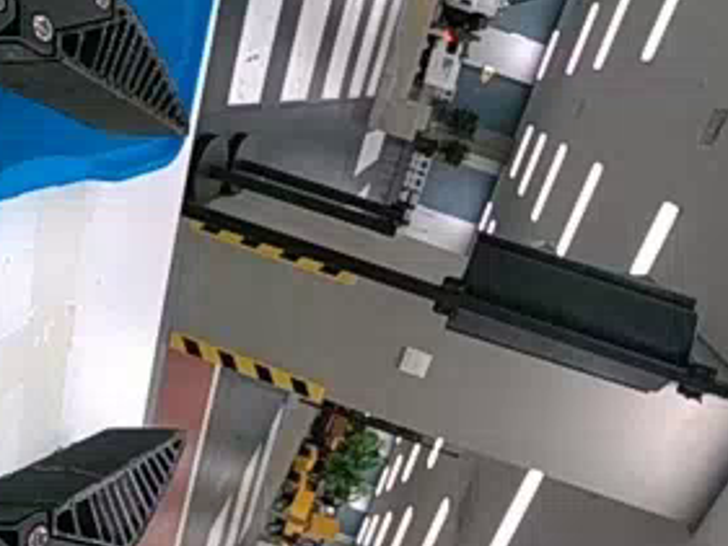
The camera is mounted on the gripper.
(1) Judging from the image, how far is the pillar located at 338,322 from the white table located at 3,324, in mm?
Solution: The distance is about 2156 mm.
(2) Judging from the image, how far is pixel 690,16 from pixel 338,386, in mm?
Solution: The distance is about 4759 mm.
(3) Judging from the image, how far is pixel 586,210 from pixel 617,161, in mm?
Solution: The distance is about 659 mm.
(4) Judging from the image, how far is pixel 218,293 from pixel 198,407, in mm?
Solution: The distance is about 1424 mm.
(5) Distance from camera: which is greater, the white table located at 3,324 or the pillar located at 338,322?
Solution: The farther one is the pillar.
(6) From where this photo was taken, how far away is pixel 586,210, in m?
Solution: Somewhere near 5.993 m.
